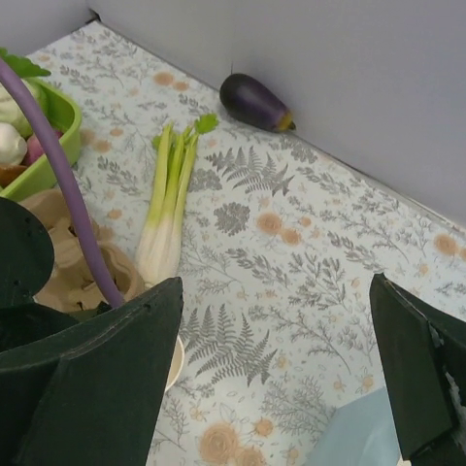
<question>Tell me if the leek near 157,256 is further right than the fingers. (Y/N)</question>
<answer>N</answer>
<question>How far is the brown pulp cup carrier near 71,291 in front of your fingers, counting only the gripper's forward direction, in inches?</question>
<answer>6.8 inches</answer>
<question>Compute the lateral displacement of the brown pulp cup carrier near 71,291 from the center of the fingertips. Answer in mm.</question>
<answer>264 millimetres left</answer>
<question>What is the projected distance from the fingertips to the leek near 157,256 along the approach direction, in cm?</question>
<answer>22.4 centimetres</answer>
